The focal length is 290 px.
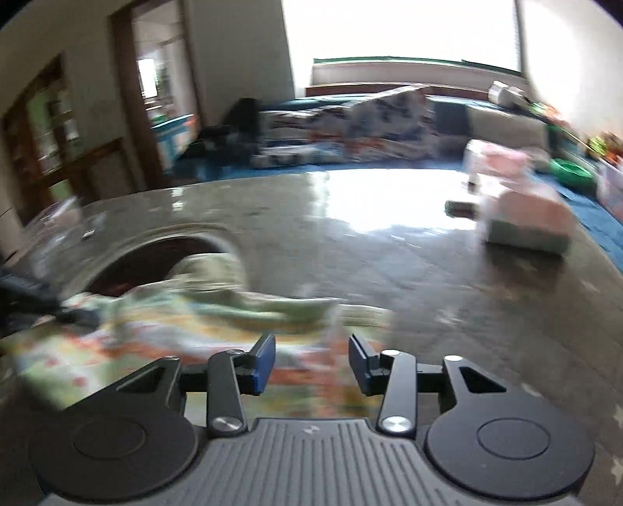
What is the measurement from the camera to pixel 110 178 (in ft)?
7.85

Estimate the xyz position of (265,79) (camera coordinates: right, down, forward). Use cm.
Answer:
(-31.9, -137.1, 172.9)

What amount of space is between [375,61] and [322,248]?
2.49 metres

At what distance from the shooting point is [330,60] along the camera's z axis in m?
2.10

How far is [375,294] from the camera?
0.24m

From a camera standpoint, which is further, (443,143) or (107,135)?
(107,135)

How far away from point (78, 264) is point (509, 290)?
1.937ft

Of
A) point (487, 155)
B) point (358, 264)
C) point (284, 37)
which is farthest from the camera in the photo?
point (284, 37)

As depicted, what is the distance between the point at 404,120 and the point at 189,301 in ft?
5.73

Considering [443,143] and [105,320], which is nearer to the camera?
[105,320]

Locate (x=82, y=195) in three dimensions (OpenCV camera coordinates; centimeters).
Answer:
(-250.3, -83.3, 237.7)

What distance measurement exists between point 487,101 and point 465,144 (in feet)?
2.11

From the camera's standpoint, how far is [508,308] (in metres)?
0.21

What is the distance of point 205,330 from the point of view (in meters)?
0.21

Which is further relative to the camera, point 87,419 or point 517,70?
point 517,70

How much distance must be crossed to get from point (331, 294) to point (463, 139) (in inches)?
72.75

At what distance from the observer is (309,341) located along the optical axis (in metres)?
0.19

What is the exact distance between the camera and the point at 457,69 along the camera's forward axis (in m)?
1.82

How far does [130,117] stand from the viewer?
200.4 cm

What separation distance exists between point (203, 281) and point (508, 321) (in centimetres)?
27.2

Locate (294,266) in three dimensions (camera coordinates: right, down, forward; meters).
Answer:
(-0.016, -0.005, 0.292)

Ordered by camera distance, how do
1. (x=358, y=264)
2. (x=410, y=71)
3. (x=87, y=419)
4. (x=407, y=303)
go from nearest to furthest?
(x=87, y=419) → (x=407, y=303) → (x=358, y=264) → (x=410, y=71)

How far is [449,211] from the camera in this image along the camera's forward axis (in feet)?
1.15
